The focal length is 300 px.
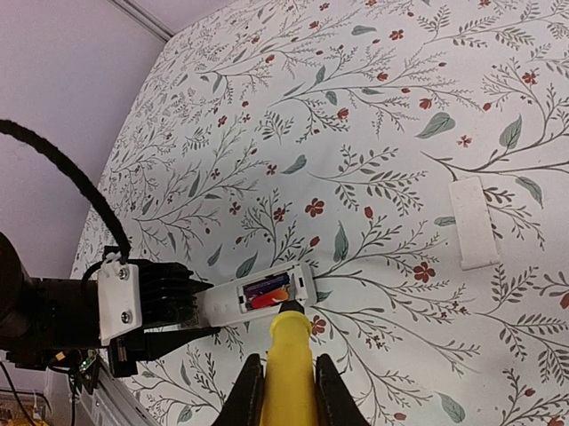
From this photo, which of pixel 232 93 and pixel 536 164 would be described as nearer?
pixel 536 164

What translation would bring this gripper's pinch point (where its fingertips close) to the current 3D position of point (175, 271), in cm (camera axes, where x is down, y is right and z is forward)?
(-1.9, -6.2, 6.4)

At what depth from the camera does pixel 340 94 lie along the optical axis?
278 mm

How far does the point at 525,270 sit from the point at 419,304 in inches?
2.97

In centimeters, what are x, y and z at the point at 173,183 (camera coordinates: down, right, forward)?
(-3.8, -15.1, 39.1)

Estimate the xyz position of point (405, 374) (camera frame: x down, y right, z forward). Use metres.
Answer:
(0.107, 0.079, 0.169)

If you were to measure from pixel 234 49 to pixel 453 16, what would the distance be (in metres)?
0.330

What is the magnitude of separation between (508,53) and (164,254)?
423mm

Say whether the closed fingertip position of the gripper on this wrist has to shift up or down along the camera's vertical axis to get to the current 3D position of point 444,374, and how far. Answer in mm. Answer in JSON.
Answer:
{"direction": "down", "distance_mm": 51}

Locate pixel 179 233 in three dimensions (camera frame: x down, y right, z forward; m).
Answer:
(0.027, -0.128, 0.348)

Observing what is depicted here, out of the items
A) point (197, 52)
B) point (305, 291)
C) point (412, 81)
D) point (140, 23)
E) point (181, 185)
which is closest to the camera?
point (305, 291)

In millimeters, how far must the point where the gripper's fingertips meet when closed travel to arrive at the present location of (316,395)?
26

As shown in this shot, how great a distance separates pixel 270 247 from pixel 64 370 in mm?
463

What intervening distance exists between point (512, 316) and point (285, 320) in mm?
142

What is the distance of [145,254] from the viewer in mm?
379

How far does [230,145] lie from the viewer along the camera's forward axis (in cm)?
34.6

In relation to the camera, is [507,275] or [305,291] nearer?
[507,275]

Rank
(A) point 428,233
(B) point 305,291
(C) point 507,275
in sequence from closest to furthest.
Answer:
(C) point 507,275 → (A) point 428,233 → (B) point 305,291

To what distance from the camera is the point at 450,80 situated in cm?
21.5

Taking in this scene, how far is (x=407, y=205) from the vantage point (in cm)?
20.8

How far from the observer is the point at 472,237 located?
171 millimetres

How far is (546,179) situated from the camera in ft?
0.499

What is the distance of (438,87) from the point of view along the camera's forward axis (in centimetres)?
22.0

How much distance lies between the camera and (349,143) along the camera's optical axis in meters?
0.253

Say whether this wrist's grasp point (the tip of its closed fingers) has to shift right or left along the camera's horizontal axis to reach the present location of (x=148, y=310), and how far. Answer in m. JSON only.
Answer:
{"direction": "left", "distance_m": 0.077}

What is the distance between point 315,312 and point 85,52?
758 mm

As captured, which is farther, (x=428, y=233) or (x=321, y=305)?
(x=321, y=305)
